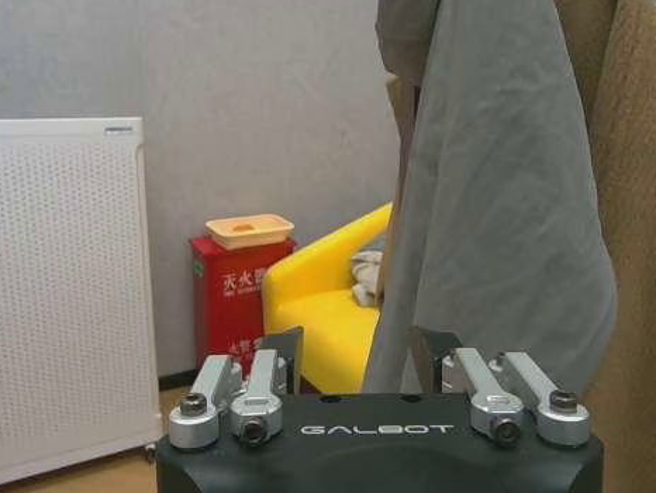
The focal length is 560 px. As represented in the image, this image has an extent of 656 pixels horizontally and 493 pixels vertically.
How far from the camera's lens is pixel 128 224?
5.202 feet

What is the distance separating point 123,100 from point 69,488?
1217 millimetres

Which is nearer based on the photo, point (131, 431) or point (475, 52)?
point (475, 52)

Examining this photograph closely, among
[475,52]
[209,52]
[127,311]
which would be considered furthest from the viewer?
[209,52]

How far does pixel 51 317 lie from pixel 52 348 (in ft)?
0.299

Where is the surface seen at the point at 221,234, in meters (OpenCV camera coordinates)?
(-0.371, -0.045, 1.942)

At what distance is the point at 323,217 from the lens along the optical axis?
2.339 metres

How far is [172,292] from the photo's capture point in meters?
2.076

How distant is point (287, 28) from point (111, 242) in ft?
3.547

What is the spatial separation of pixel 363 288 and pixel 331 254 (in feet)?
0.744

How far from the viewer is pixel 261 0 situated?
2.015 meters

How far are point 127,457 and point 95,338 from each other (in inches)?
16.30

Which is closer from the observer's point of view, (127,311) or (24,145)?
(24,145)

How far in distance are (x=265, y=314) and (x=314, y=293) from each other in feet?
0.646

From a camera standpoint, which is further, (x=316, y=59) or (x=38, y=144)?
(x=316, y=59)

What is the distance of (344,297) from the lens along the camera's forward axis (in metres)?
1.964

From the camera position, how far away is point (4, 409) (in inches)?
60.05

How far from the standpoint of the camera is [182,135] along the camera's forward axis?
1989mm

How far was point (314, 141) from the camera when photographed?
224.9 centimetres

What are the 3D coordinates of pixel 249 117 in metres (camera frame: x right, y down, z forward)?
(-0.298, -0.495, 2.098)

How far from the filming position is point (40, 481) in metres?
1.634

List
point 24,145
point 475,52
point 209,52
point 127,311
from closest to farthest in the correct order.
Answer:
1. point 475,52
2. point 24,145
3. point 127,311
4. point 209,52

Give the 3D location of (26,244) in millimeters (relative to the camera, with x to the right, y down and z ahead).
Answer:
(-798, -7, 1460)
